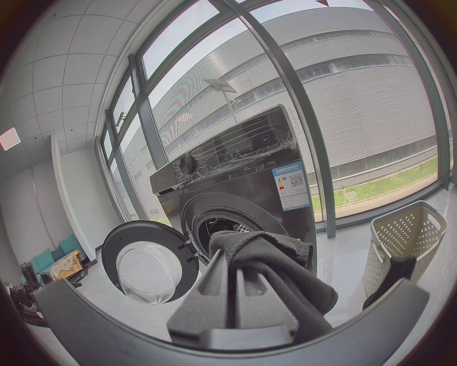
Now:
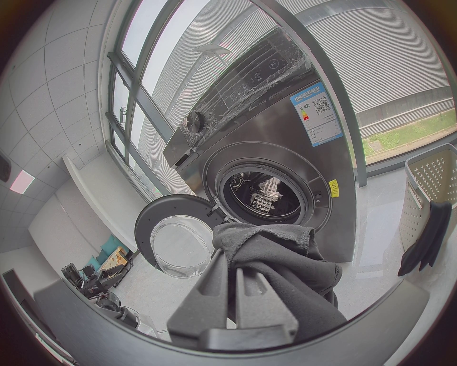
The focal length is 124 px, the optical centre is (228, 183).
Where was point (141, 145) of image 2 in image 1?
[127, 152]
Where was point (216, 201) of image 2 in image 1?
[190, 236]
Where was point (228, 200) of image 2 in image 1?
[201, 238]
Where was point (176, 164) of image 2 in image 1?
[160, 192]
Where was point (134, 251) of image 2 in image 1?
[91, 260]
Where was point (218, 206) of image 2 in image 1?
[191, 242]
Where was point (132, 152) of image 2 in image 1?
[117, 157]
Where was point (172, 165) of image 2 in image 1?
[155, 192]
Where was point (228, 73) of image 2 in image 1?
[227, 133]
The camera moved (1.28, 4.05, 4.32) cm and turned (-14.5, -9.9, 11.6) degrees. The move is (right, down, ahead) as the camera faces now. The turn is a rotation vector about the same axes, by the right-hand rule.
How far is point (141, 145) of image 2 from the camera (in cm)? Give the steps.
In image 1: (127, 152)
Lens distortion: too large to triangulate
Depth by eye ≈ 201.8 cm
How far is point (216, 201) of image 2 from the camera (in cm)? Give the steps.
In image 1: (190, 236)
Lens distortion: too large to triangulate
Depth by eye ≈ 53.9 cm
